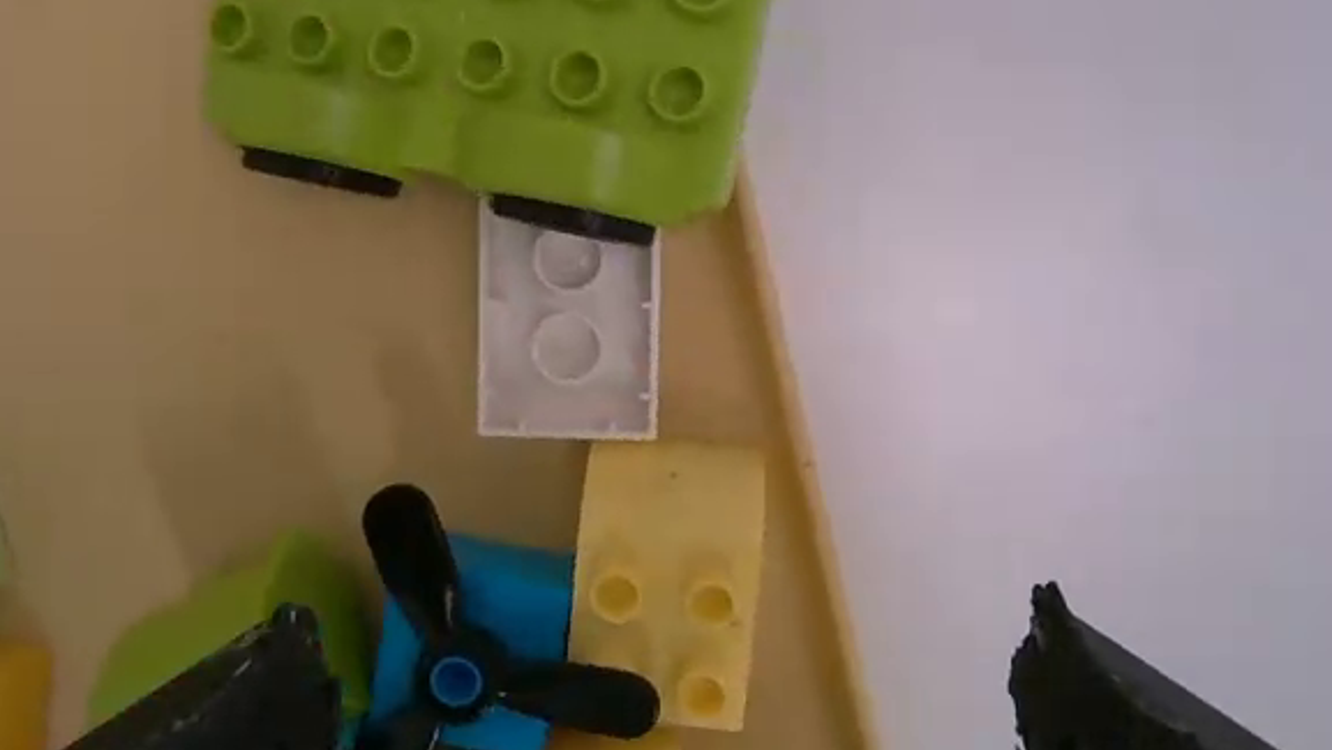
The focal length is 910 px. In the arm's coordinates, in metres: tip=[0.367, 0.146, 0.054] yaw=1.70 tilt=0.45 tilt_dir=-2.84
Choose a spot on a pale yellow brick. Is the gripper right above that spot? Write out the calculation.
Pale yellow brick: at (679, 566)
Spot straight below the gripper: (694, 525)
Error right in the picture ≈ -0.002 m
Error up in the picture ≈ -0.007 m
Picture right, in the arm's axes = (cos(yaw), sin(yaw)) = (cos(1.70), sin(1.70)) = (-0.129, 0.992)
Picture up, in the arm's axes = (-sin(yaw), cos(yaw)) = (-0.992, -0.129)
Move = error right × picture right + error up × picture up = -0.002 × (-0.129, 0.992) + (-0.007) × (-0.992, -0.129) = (0.007, -0.001) m
Goal = tip + move = (0.367, 0.146) + (0.007, -0.001) = (0.374, 0.145) m
Distance to move = √(0.007² + (-0.001)²) = 0.007 m
Lined up (within 0.02 m)? 0.007 < 0.02, so yes
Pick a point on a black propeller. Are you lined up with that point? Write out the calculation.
Black propeller: at (458, 679)
Spot straight below the gripper: (694, 525)
Error right in the picture ≈ -0.038 m
Error up in the picture ≈ -0.024 m
Picture right, in the arm's axes = (cos(yaw), sin(yaw)) = (cos(1.70), sin(1.70)) = (-0.129, 0.992)
Picture up, in the arm's axes = (-sin(yaw), cos(yaw)) = (-0.992, -0.129)
Move = error right × picture right + error up × picture up = -0.038 × (-0.129, 0.992) + (-0.024) × (-0.992, -0.129) = (0.029, -0.035) m
Goal = tip + move = (0.367, 0.146) + (0.029, -0.035) = (0.396, 0.111) m
Distance to move = √(0.029² + (-0.035)²) = 0.045 m
Lined up (within 0.02 m)? 0.045 ≥ 0.02, so no
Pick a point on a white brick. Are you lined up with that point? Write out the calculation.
White brick: at (566, 338)
Spot straight below the gripper: (694, 525)
Error right in the picture ≈ -0.023 m
Error up in the picture ≈ 0.032 m
Picture right, in the arm's axes = (cos(yaw), sin(yaw)) = (cos(1.70), sin(1.70)) = (-0.129, 0.992)
Picture up, in the arm's axes = (-sin(yaw), cos(yaw)) = (-0.992, -0.129)
Move = error right × picture right + error up × picture up = -0.023 × (-0.129, 0.992) + 0.032 × (-0.992, -0.129) = (-0.029, -0.027) m
Goal = tip + move = (0.367, 0.146) + (-0.029, -0.027) = (0.338, 0.119) m
Distance to move = √((-0.029)² + (-0.027)²) = 0.040 m
Lined up (within 0.02 m)? 0.040 ≥ 0.02, so no
